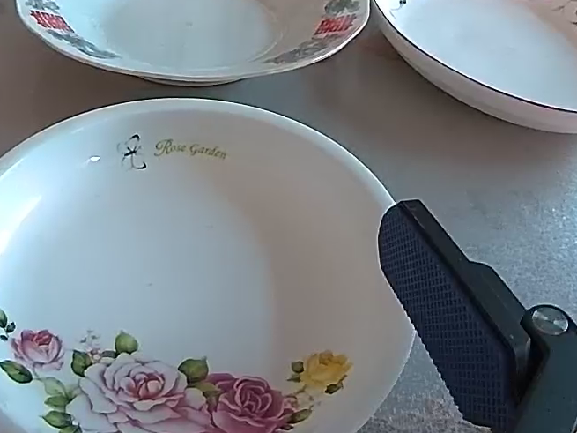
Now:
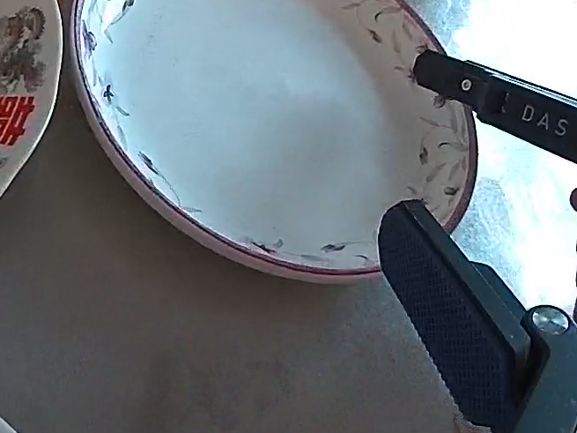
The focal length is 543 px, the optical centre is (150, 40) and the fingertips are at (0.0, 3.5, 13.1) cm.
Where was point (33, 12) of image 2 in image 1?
out of view
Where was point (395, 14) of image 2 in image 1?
out of view
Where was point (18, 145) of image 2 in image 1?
[350, 29]
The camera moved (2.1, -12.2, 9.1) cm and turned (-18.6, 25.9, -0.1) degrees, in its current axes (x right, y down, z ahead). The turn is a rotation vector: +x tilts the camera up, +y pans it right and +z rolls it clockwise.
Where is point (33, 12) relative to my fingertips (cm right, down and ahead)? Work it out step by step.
In image 1: out of view, so can't triangulate
Depth ≈ 20.2 cm
Right of the camera = (x - centre x) * depth / focal length = (33 - 150) * 20.2 / 543 = -4.4 cm
Down from the camera = (y - centre y) * depth / focal length = (12 - 40) * 20.2 / 543 = -1.0 cm
From the fingertips = (right, down, depth) - fingertips = (-4.4, -1.0, 20.2) - (0.0, 3.5, 13.1) = (-4.4, -4.5, 7.1) cm
Is that point where the fingertips would close? no
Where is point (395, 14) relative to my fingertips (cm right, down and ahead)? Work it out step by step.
In image 1: out of view, so can't triangulate
Depth ≈ 28.7 cm
Right of the camera ≈ 14.1 cm
Down from the camera ≈ -1.5 cm
From the fingertips = (right, down, depth) - fingertips = (14.1, -1.5, 28.7) - (0.0, 3.5, 13.1) = (14.1, -5.0, 15.6) cm
Is that point where the fingertips would close? no
